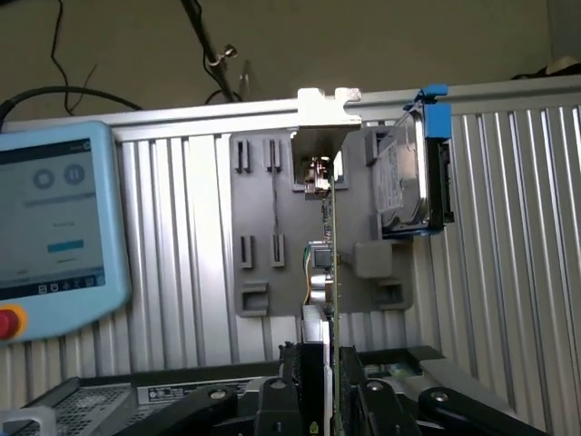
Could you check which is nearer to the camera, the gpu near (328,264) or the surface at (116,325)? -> The gpu near (328,264)
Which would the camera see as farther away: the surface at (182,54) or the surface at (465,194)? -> The surface at (182,54)
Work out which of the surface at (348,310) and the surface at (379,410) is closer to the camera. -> The surface at (379,410)
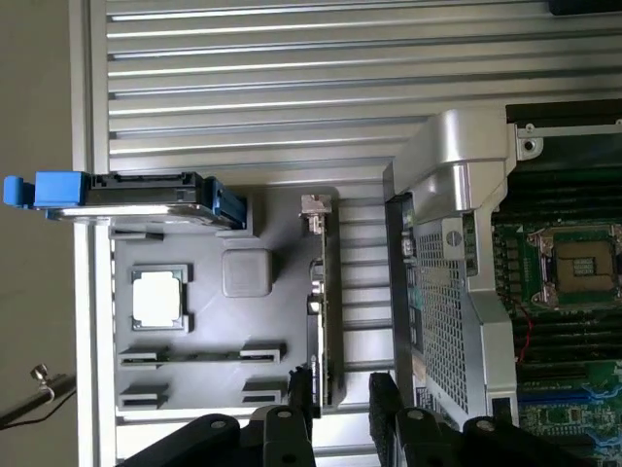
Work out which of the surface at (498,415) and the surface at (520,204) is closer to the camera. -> The surface at (498,415)
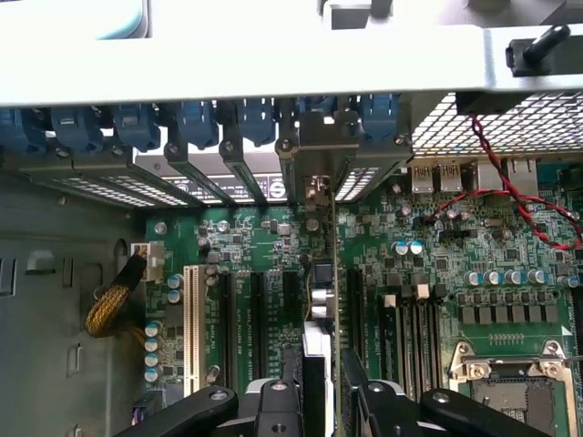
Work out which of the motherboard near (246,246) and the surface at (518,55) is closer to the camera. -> The surface at (518,55)
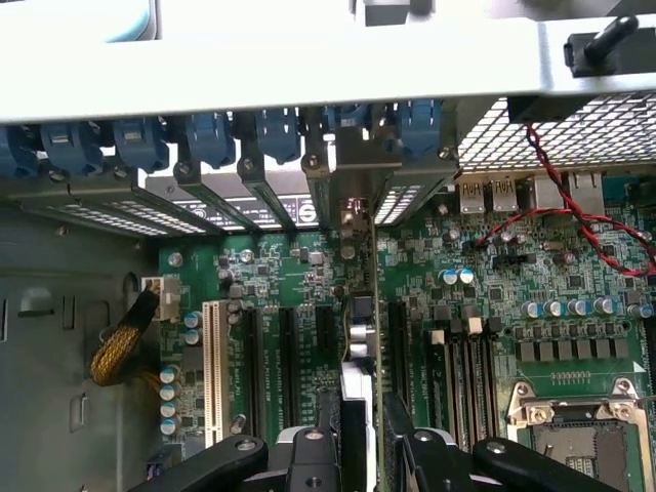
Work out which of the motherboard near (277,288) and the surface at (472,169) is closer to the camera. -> The surface at (472,169)
